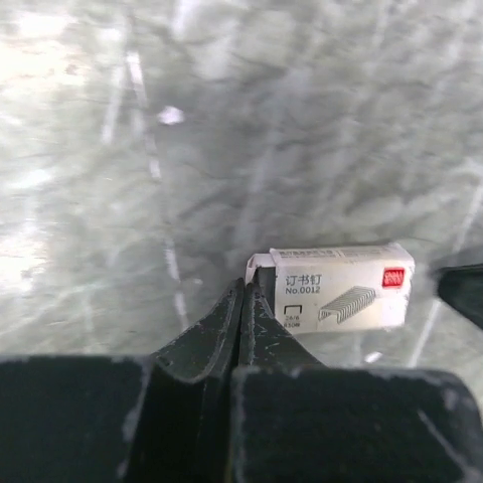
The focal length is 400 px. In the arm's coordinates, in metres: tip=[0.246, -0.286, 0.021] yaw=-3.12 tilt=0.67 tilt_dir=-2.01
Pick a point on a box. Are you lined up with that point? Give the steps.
Box: pixel (338, 289)
Spot straight below the gripper: (240, 282)
Gap right in the image ≈ 0.032 m
Gap up in the image ≈ 0.000 m
Image right, in the arm's axes = (cos(yaw), sin(yaw)) = (cos(-3.12), sin(-3.12)) = (-1.000, -0.022)
Image up, in the arm's axes = (-sin(yaw), cos(yaw)) = (0.022, -1.000)
Move = gap right × image right + gap up × image up = 0.032 × (-1.000, -0.022) + 0.000 × (0.022, -1.000) = (-0.032, -0.001) m
New position = tip + move = (0.246, -0.286) + (-0.032, -0.001) = (0.214, -0.287) m
Distance to move = √((-0.032)² + (-0.001)²) = 0.032 m
Lined up (within 0.02 m)? 0.032 ≥ 0.02, so no
